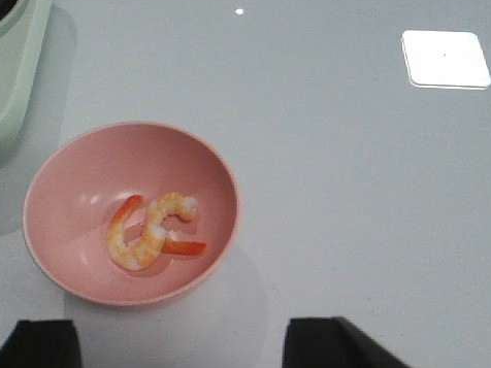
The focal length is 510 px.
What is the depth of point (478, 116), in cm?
42.0
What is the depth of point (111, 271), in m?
0.346
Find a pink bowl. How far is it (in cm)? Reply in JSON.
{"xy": [115, 162], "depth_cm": 36.0}
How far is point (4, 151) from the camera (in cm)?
37.7
